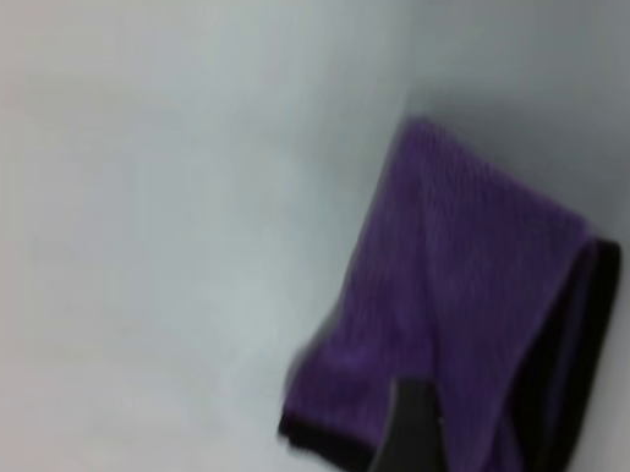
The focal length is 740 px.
Question: depth of the spot at x=15, y=80
Tell me briefly.
Answer: 7.9 in or so.

Question: Work out how far the spot at x=381, y=98 is from the spot at x=15, y=80. Tell me briefly.
Answer: Approximately 3.9 in.

Question: What's the distance to the spot at x=289, y=64 from the camera position? Answer in a sentence.
Answer: I'd say 7.9 in.

Question: Depth to the spot at x=510, y=11, please. Tell me briefly.
Answer: Roughly 7.6 in from the viewpoint.

Question: Now find how far the spot at x=510, y=11 is from the spot at x=195, y=219. Answer in a sentence.
Answer: It's about 4.1 in.

Question: From the camera, how far is the spot at x=195, y=219? Answer in a sentence.
Answer: It's about 8.7 in away.

Question: Please tell me the depth of the spot at x=381, y=98 as seen from the camera. Tell me briefly.
Answer: Approximately 8.0 in.

Question: Given 15 in, is the spot at x=277, y=207 nearer the camera than that? Yes or no?
Answer: yes

